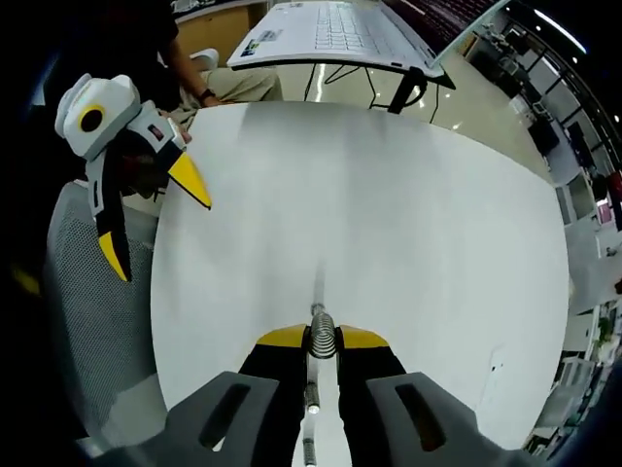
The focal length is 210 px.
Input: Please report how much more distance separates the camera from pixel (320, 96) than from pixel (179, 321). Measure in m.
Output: around 1.152 m
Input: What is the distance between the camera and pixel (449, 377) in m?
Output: around 0.222 m
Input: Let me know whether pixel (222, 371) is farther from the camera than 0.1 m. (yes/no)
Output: yes
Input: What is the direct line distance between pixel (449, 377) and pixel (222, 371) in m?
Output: around 0.339 m
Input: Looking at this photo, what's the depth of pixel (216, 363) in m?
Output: around 0.206 m
